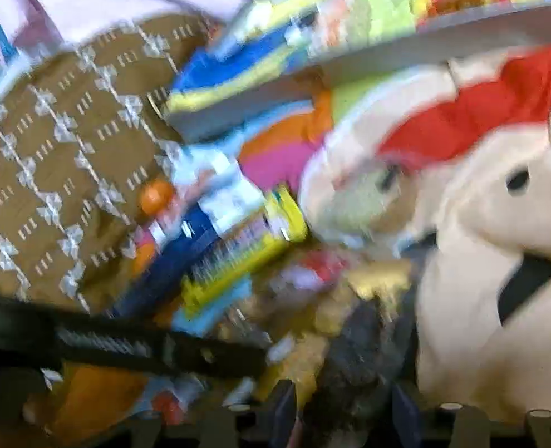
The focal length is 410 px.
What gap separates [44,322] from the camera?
12.8 cm

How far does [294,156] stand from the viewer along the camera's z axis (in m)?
0.298

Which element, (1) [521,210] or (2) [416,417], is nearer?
(2) [416,417]

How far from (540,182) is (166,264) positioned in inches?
9.65

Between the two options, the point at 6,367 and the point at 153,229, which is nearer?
the point at 6,367

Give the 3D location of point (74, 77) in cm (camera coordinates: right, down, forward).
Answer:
(-26.1, -19.4, 46.4)

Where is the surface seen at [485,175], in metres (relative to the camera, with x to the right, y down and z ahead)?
(0.109, -0.029, 0.198)

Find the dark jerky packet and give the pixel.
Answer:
(350, 359)

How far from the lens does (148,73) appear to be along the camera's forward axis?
1.430 ft

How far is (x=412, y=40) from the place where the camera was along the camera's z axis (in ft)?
0.775

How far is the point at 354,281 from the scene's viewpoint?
0.199 m

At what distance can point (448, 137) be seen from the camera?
8.93 inches

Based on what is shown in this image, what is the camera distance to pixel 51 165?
0.435 meters

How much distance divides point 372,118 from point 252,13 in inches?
12.41

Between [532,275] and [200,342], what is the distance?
0.467ft

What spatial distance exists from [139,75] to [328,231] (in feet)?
1.038

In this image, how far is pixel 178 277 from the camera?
28.9cm

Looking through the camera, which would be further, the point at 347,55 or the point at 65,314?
the point at 347,55
